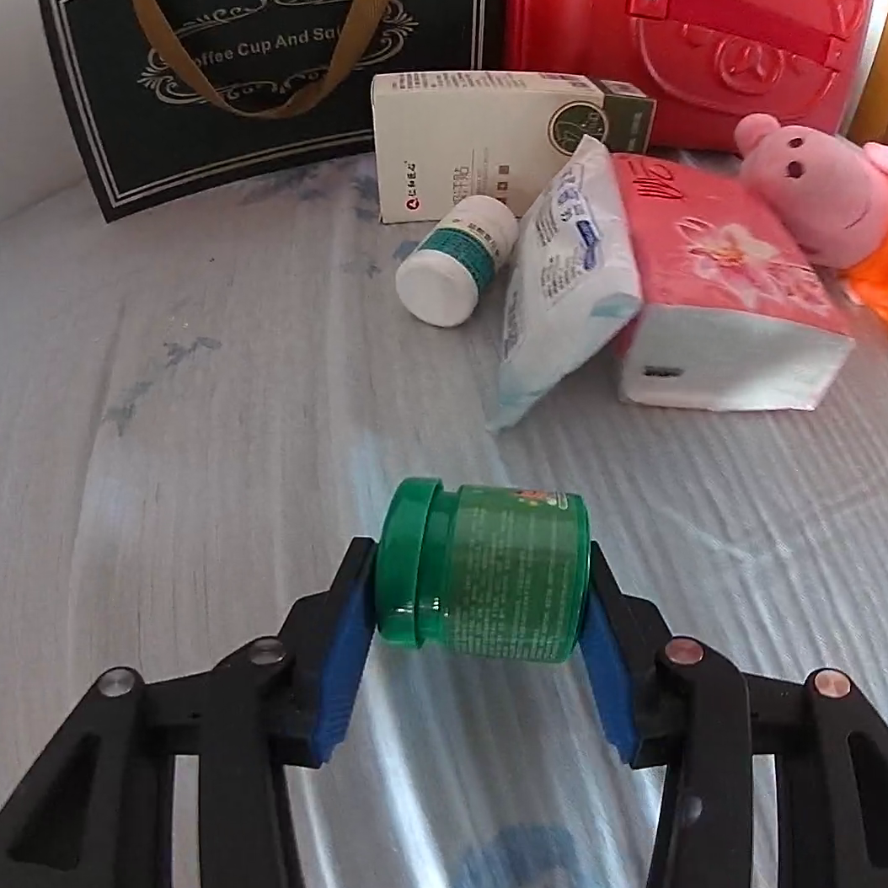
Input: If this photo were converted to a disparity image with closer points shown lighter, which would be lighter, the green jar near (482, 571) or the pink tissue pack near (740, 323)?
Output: The green jar.
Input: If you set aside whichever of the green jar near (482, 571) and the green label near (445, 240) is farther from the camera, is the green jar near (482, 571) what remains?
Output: Yes.
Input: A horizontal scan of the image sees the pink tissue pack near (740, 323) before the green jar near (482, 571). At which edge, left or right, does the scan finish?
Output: Left.
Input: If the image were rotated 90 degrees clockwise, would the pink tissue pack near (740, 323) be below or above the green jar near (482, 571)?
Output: Below.
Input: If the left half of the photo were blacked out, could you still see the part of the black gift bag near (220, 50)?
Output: No.
